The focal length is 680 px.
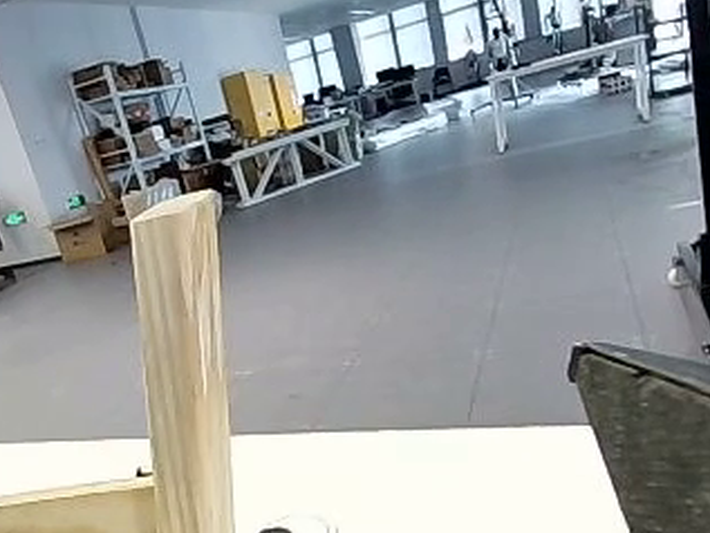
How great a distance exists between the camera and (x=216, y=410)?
0.21 metres

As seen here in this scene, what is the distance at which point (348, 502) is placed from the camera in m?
0.44

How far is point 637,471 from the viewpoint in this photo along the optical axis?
86 millimetres

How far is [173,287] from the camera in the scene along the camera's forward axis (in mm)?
184

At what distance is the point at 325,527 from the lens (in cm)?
41.8

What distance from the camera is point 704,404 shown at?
0.246 feet

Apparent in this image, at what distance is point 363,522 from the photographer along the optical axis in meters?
0.42
